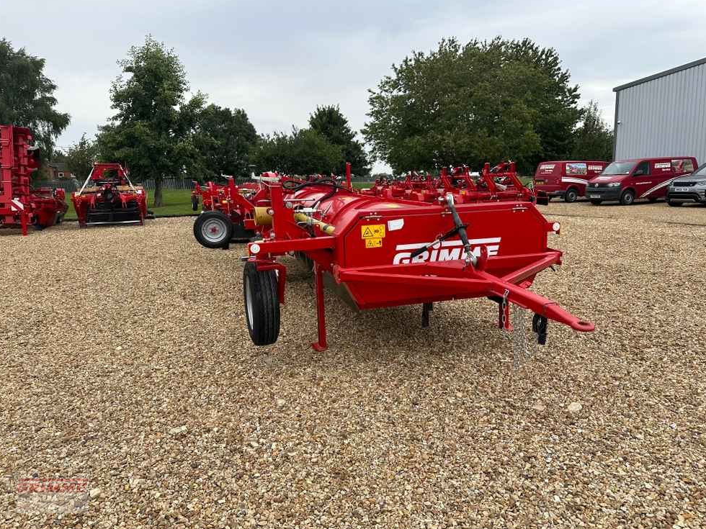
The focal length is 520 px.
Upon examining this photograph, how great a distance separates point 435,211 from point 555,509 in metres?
1.87

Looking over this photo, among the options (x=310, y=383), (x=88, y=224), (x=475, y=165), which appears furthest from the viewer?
(x=475, y=165)

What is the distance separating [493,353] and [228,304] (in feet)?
9.10

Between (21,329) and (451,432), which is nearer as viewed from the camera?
(451,432)

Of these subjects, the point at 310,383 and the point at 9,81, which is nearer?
the point at 310,383

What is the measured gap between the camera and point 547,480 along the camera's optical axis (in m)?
2.24

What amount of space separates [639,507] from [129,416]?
8.33 ft

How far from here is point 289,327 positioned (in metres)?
4.44

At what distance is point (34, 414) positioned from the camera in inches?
117

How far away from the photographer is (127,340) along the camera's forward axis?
4210mm

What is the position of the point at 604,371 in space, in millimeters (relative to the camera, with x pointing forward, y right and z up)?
(3331, 1615, -686)

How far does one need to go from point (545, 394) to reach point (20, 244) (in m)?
10.2

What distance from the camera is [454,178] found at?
44.6 feet

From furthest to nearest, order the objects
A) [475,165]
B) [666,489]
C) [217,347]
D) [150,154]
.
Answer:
[475,165], [150,154], [217,347], [666,489]

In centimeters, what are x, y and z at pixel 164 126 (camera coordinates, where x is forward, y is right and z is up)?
(2105, -763, 560)

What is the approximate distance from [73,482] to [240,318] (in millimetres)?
2498

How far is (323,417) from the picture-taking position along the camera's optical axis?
2850 millimetres

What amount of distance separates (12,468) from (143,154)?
19838 mm

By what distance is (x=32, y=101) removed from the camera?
28.5m

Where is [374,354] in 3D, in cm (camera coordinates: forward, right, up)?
(373, 16, -65)

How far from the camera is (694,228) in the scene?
9.93 meters

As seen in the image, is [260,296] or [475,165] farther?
[475,165]

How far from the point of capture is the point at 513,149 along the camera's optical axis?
81.4ft
